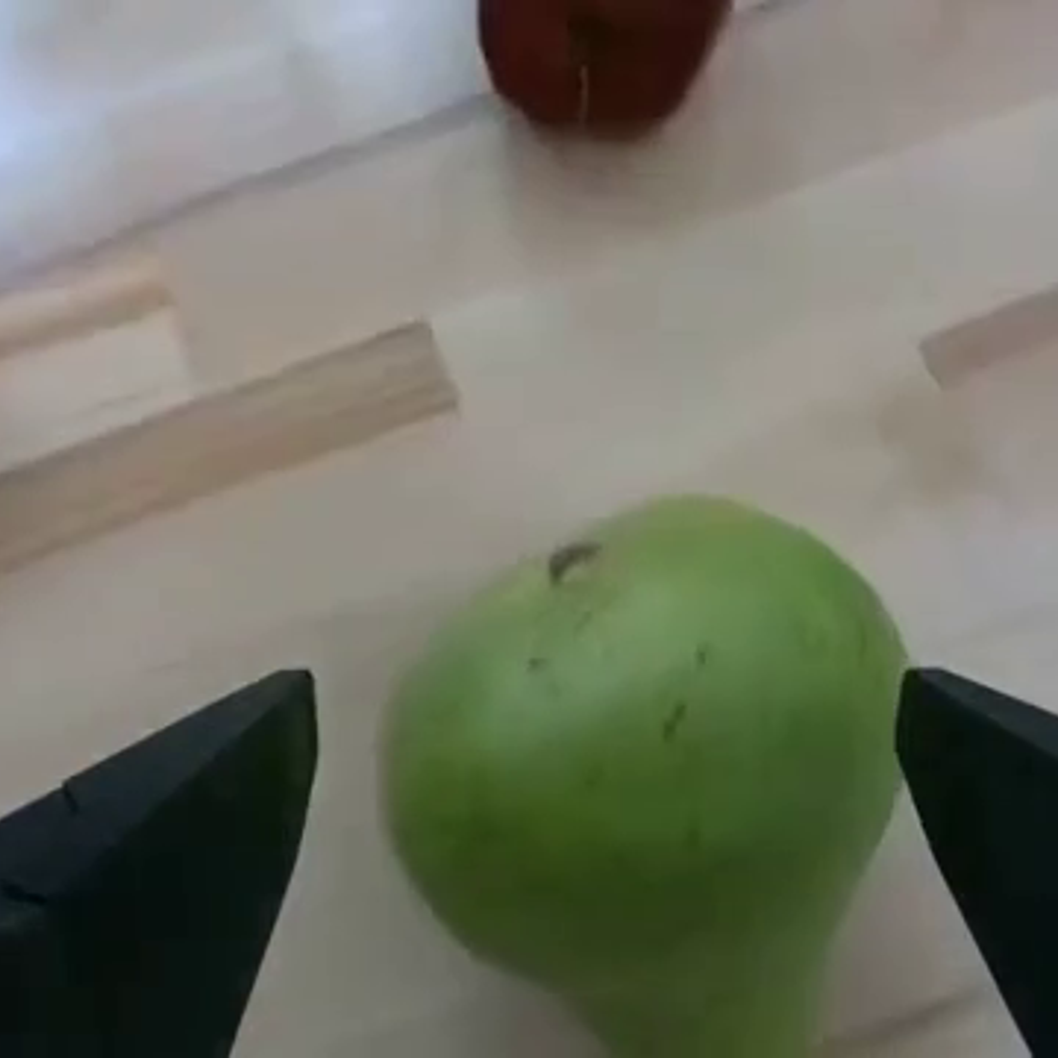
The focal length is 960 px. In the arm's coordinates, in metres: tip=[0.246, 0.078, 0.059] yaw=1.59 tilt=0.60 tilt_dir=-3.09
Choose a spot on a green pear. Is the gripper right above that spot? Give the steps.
Green pear: pixel (650, 762)
Spot straight below the gripper: (608, 709)
Error right in the image ≈ 0.006 m
Error up in the image ≈ -0.006 m
Image right, in the arm's axes = (cos(yaw), sin(yaw)) = (cos(1.59), sin(1.59)) = (-0.019, 1.000)
Image up, in the arm's axes = (-sin(yaw), cos(yaw)) = (-1.000, -0.019)
Move = error right × image right + error up × image up = 0.006 × (-0.019, 1.000) + (-0.006) × (-1.000, -0.019) = (0.006, 0.006) m
New position = tip + move = (0.246, 0.078) + (0.006, 0.006) = (0.252, 0.084) m
Length of the move = √(0.006² + 0.006²) = 0.008 m
Lined up (within 0.02 m)? 0.008 < 0.02, so yes
